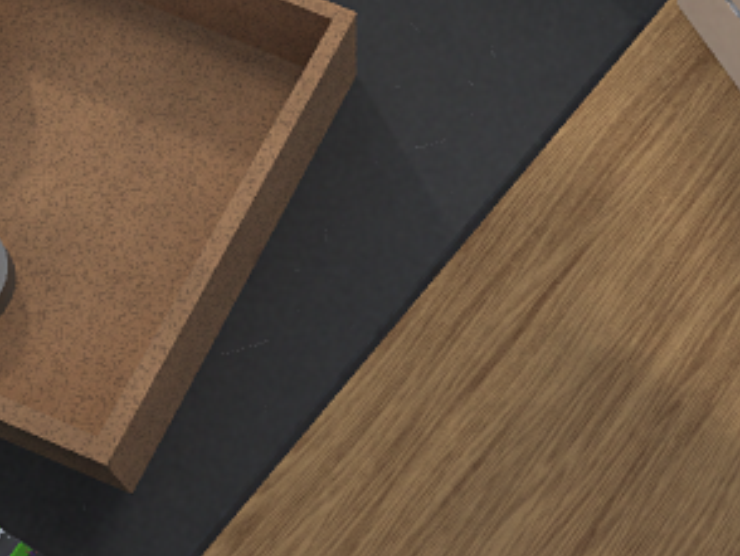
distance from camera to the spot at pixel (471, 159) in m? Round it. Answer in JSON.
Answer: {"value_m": 0.76}
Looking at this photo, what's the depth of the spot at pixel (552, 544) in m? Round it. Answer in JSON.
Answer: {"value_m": 1.36}
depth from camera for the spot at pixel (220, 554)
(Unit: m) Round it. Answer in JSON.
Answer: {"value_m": 1.36}
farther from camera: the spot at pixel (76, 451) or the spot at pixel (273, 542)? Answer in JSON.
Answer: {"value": "spot at pixel (273, 542)"}
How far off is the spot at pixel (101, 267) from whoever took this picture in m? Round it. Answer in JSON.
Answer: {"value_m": 0.73}
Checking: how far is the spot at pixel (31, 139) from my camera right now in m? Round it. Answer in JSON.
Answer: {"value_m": 0.76}
